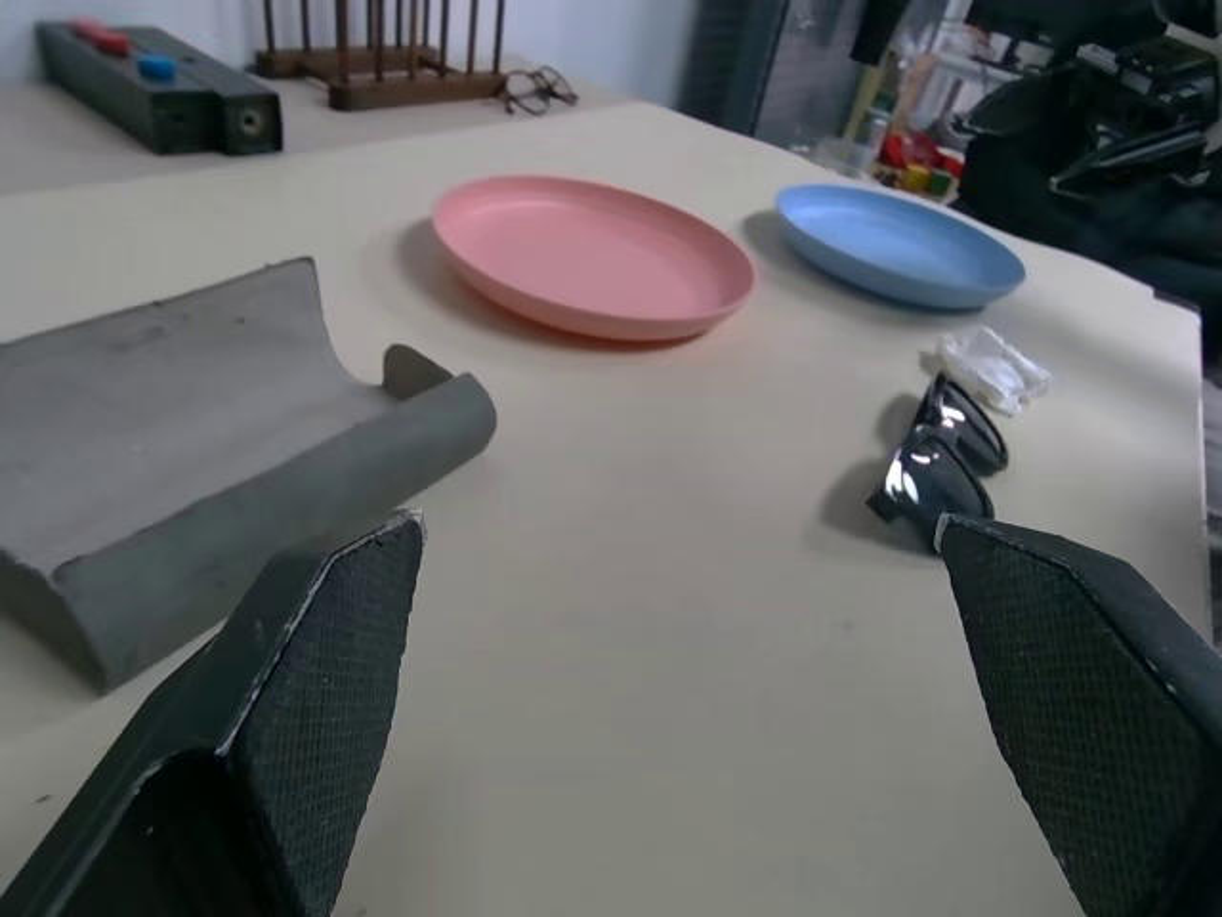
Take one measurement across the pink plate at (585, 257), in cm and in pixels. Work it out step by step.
Actual size ≈ 18.3 cm
Edges: (436, 228), (749, 290)
Size in pixels = sqrt((749 - 436)^2 + (290 - 228)^2) = 319 px
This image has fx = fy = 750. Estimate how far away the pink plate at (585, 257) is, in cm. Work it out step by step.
Depth = focal length * actual size / size in pixels = 750 * 18.3 / 319 = 43.0 cm
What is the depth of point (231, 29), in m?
0.65
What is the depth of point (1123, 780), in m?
0.07
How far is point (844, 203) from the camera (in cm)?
61.3
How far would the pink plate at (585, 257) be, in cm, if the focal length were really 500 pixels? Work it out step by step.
Depth = focal length * actual size / size in pixels = 500 * 18.3 / 319 = 28.7 cm
